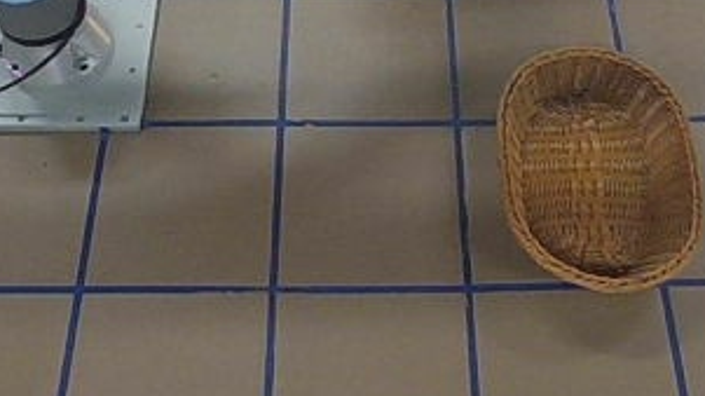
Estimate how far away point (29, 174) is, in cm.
114.7
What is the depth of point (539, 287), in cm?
106.1
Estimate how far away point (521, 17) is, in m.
1.271
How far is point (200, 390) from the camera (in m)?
1.003
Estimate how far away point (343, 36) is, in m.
1.257
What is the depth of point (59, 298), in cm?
105.9
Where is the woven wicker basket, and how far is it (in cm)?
(600, 162), 112.7 cm
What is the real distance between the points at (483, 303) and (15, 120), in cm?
67.3
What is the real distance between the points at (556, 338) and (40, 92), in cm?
75.3
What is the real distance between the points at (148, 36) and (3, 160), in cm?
26.6
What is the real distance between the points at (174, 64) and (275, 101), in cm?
16.2
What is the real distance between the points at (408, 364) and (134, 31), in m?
0.617
